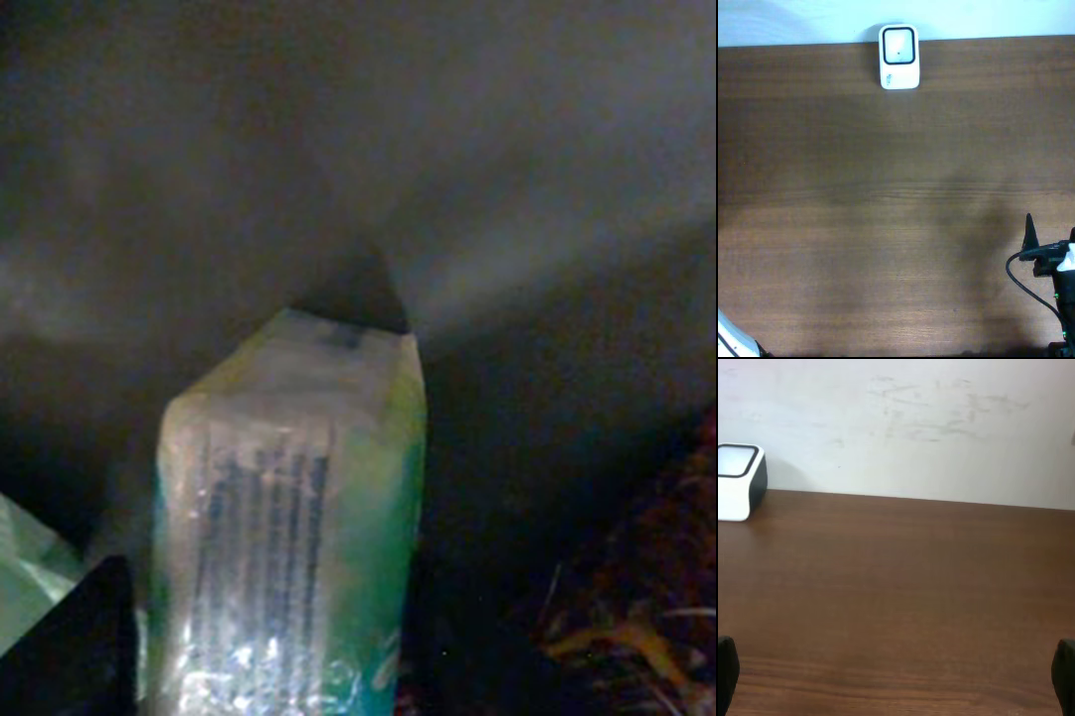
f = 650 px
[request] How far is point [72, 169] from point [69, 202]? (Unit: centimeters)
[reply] 0.6cm.
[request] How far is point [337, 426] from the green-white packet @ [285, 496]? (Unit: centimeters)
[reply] 1.0cm.
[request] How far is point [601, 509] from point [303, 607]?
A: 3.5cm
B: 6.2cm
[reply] B
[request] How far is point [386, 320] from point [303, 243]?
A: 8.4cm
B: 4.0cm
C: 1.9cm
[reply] C
